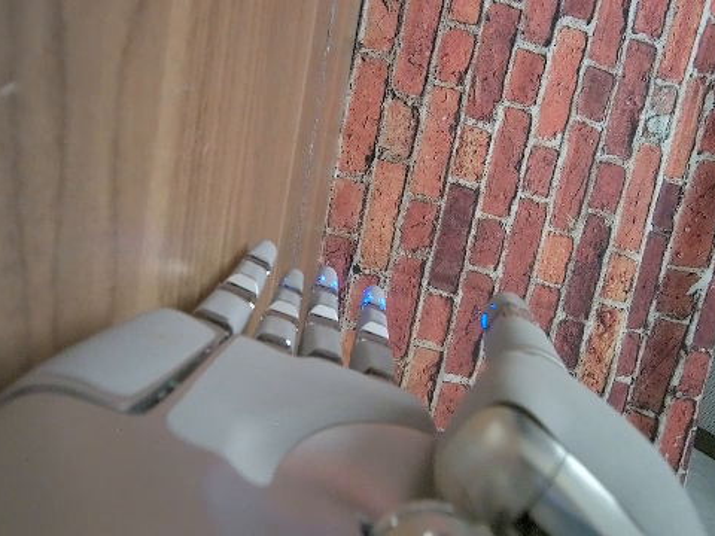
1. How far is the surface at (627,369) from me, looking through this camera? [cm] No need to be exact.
I'd say 68 cm.
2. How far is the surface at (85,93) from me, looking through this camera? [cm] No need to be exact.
I'd say 8 cm.
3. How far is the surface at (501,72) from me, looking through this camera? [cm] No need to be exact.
I'd say 61 cm.
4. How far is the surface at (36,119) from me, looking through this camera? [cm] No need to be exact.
I'd say 7 cm.
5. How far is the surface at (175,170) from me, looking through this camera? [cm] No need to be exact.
I'd say 11 cm.
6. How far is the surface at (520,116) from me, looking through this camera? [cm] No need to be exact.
I'd say 62 cm.
